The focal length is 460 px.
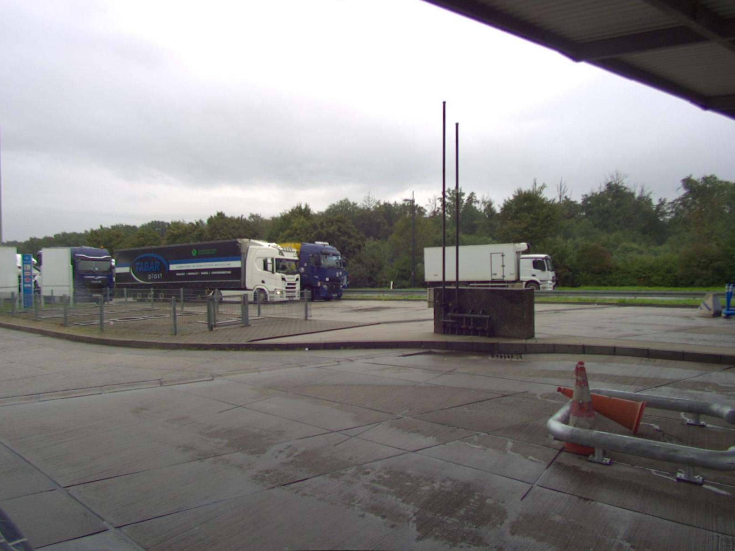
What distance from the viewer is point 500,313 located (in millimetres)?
9983

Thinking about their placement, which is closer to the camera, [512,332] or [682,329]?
[512,332]

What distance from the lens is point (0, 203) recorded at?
24.2 m

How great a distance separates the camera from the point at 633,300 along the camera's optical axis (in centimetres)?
2363

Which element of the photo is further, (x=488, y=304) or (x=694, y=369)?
(x=488, y=304)

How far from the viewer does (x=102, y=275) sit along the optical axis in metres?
29.2

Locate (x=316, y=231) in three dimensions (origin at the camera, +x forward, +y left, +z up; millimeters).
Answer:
(53652, 6065, 5098)

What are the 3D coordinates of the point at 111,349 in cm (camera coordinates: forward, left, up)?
(1009, 580, -163)

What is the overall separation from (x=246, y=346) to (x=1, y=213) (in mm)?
23474

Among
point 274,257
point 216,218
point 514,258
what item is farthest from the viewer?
point 216,218

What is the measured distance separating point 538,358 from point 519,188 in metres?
40.1

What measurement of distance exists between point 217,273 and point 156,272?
6.31 m

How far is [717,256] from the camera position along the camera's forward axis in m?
36.1

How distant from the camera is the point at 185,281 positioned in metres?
31.6

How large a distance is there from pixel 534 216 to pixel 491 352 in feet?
123

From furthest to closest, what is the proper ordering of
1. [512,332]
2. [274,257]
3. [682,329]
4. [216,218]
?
[216,218]
[274,257]
[682,329]
[512,332]

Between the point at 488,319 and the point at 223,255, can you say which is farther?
the point at 223,255

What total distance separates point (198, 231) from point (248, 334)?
53326mm

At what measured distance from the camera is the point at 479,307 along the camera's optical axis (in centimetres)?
1026

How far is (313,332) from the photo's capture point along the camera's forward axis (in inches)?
460

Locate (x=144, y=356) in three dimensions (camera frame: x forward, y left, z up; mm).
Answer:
(9170, 4563, -1603)

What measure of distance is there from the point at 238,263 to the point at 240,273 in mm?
650

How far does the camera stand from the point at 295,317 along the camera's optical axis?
13879 millimetres
